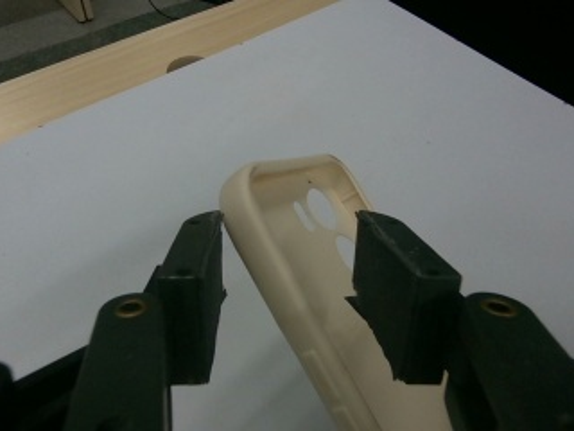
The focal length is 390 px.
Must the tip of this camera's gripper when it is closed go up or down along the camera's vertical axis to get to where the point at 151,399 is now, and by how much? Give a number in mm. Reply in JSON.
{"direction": "down", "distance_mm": 16}

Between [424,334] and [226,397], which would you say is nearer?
[424,334]

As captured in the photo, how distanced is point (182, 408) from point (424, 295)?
0.17m

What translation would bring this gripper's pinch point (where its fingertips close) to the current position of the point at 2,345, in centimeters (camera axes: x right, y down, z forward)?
(-15.6, 6.3, 8.5)

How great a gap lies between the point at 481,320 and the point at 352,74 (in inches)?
13.45

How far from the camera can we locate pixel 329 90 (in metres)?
0.36

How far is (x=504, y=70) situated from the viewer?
0.41 m

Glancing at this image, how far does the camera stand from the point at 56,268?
0.23m

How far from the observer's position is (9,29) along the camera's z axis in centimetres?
136.7

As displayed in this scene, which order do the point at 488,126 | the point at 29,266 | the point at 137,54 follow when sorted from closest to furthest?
the point at 29,266
the point at 488,126
the point at 137,54

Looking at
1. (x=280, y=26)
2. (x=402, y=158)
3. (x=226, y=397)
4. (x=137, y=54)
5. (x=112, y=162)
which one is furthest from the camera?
(x=280, y=26)

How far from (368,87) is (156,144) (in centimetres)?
20.0

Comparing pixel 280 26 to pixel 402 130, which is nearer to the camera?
pixel 402 130

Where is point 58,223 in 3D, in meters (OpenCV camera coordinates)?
(-0.151, 0.005, 0.245)

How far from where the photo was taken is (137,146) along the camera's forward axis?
291mm

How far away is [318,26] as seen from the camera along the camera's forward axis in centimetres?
41.3

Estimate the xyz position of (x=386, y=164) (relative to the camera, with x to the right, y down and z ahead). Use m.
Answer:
(0.078, -0.040, 0.314)

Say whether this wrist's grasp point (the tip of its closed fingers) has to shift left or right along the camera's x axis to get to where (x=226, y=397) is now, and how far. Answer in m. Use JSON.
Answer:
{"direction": "left", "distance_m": 0.033}

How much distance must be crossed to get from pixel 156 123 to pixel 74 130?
0.208 ft

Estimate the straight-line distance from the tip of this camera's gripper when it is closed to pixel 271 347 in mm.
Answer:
128

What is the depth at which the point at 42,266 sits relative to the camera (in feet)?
0.74

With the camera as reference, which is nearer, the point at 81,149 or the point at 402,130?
the point at 81,149

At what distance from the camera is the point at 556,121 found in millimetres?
368

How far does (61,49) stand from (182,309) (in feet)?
5.30

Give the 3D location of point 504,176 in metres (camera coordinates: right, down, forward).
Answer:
(0.173, -0.031, 0.322)

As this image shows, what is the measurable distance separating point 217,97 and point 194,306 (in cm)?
28.8

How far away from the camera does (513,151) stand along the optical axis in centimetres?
34.0
